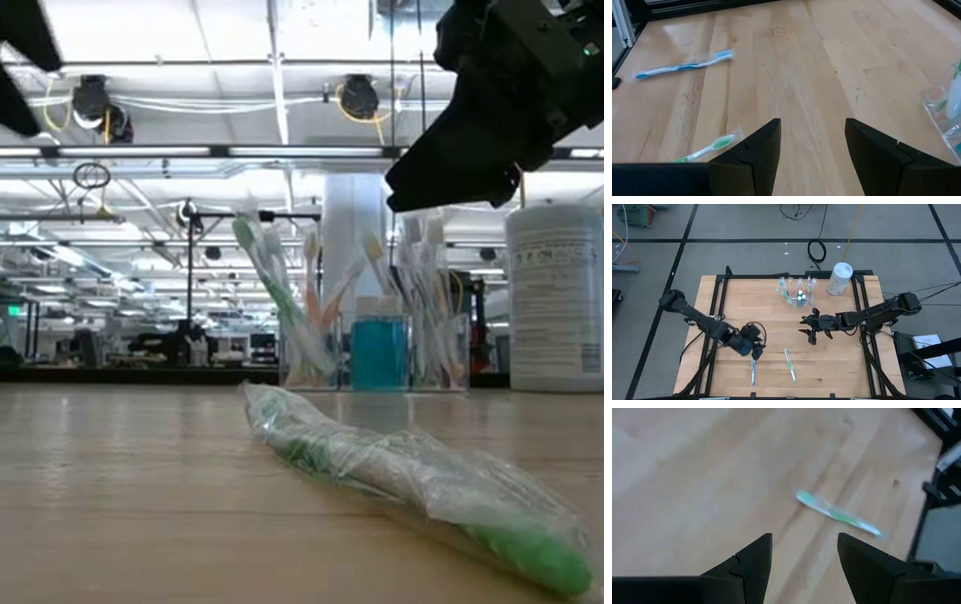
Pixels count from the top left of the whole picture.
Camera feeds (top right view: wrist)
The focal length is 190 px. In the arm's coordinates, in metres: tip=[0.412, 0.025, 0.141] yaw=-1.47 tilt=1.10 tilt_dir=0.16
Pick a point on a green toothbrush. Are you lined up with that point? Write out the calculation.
Green toothbrush: pixel (705, 150)
Going straight down, the gripper lands at: (817, 190)
Gap right in the picture ≈ -0.146 m
Gap up in the picture ≈ 0.049 m
Picture right, in the arm's axes = (cos(yaw), sin(yaw)) = (cos(-1.47), sin(-1.47)) = (0.101, -0.995)
Picture up, in the arm's axes = (-sin(yaw), cos(yaw)) = (0.995, 0.101)
Move = gap right × picture right + gap up × picture up = -0.146 × (0.101, -0.995) + 0.049 × (0.995, 0.101) = (0.034, 0.150) m
New position = tip + move = (0.412, 0.025) + (0.034, 0.150) = (0.446, 0.175) m
Length of the move = √(0.034² + 0.150²) = 0.154 m
Lined up (within 0.02 m)? 0.154 ≥ 0.02, so no
